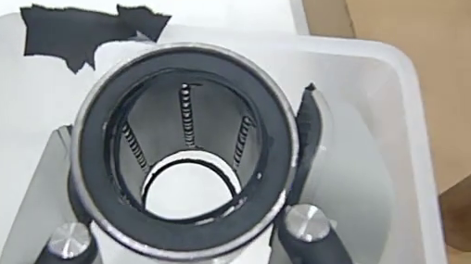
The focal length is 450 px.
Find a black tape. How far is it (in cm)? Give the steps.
Position in the image: (89, 31)
Edges: (25, 38), (158, 38)
Apparent span = 158 - 25 = 133 px
Physical span: about 6.4 cm
Depth = focal length * physical span / apparent span = 450 * 6.4 / 133 = 21.7 cm
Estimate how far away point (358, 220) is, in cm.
9.7
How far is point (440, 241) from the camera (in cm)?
16.2
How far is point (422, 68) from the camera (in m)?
0.314
